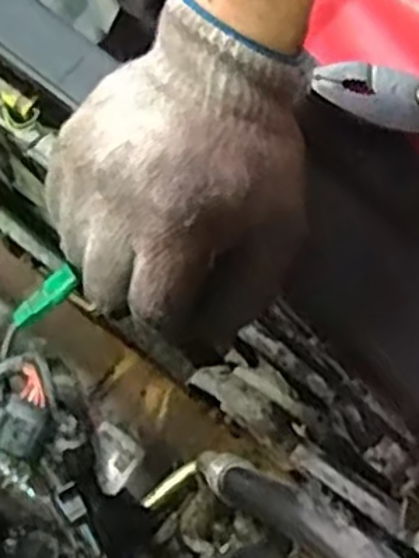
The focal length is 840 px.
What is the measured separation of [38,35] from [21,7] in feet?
0.062

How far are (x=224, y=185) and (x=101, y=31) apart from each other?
15.3 cm

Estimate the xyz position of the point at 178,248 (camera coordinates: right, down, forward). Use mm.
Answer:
(-12, -12, 329)

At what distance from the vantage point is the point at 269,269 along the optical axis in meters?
0.356

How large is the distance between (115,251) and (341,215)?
131mm

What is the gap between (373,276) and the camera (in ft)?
1.408

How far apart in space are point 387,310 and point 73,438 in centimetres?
25.3

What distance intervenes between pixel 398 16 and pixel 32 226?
382mm

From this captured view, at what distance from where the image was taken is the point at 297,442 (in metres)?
0.611

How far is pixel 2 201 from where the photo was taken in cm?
71.7

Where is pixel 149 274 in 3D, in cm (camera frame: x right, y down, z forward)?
(-2.4, -0.3, 33.7)

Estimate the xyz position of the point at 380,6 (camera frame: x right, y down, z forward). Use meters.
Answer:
(0.093, -0.146, 0.437)

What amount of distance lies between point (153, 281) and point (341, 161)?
13.0 cm

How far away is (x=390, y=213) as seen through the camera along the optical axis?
427 mm

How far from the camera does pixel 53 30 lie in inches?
15.62

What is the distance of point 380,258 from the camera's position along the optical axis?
1.401 ft

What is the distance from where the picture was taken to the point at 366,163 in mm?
418

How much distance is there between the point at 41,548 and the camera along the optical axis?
25.59 inches
